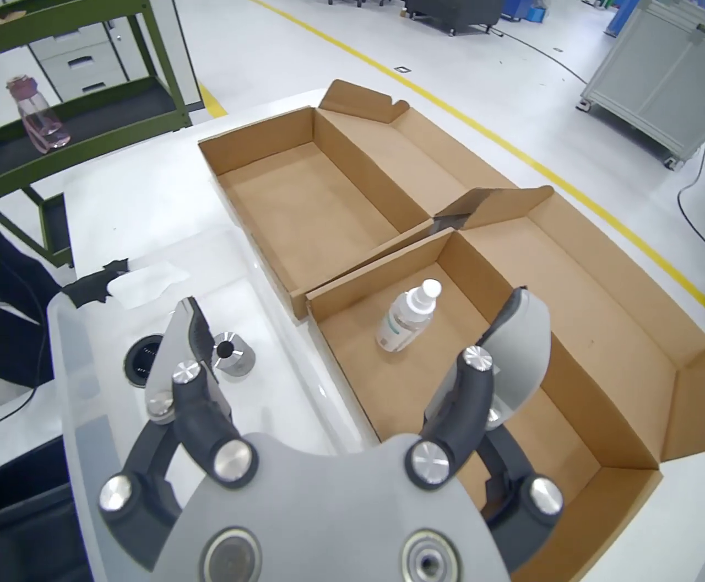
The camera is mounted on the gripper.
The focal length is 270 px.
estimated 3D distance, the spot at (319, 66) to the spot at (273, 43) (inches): 23.8
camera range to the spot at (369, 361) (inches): 12.3
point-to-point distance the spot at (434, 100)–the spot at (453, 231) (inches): 67.1
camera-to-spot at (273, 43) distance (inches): 81.1
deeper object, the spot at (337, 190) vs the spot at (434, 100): spot at (434, 100)
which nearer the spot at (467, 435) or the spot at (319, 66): spot at (467, 435)
